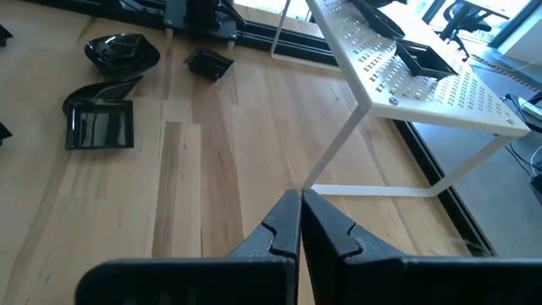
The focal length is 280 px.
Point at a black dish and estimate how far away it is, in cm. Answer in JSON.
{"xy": [123, 54], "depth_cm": 37.4}
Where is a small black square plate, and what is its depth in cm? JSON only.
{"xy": [100, 118], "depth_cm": 30.6}
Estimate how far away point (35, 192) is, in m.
0.250
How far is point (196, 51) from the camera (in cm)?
44.8
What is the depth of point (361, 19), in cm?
37.3
